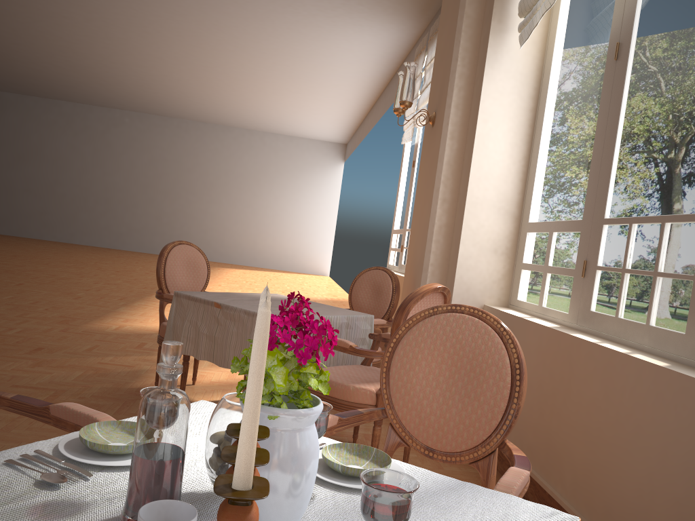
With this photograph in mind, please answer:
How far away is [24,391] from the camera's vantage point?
335 cm

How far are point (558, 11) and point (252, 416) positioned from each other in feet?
11.8

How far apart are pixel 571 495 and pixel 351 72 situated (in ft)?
30.2

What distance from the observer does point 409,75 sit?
384 cm

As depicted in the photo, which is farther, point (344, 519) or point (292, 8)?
point (292, 8)

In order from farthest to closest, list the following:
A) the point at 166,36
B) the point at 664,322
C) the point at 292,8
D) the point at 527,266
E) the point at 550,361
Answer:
the point at 166,36, the point at 292,8, the point at 527,266, the point at 550,361, the point at 664,322

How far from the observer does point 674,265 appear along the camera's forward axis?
2156mm

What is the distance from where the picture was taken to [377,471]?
0.65 m

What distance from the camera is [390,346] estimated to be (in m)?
1.65

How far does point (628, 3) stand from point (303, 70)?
861 cm

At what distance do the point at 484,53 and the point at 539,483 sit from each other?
7.89 feet

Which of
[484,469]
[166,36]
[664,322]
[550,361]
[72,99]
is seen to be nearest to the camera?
[484,469]

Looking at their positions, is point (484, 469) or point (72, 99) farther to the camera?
point (72, 99)

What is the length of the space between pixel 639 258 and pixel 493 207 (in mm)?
1282

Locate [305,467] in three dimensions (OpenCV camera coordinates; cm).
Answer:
(-5, 23, 70)

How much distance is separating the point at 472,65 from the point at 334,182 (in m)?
14.4

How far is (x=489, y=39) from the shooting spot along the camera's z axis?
3532 mm

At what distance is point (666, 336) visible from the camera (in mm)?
2136

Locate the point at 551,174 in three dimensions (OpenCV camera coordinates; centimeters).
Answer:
(111, -51, 328)

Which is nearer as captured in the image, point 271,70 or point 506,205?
point 506,205

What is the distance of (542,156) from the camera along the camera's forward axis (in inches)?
135

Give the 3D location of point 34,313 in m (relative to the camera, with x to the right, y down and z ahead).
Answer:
(-2.96, 0.44, 5.71)

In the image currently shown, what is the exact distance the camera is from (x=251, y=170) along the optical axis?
17767 millimetres
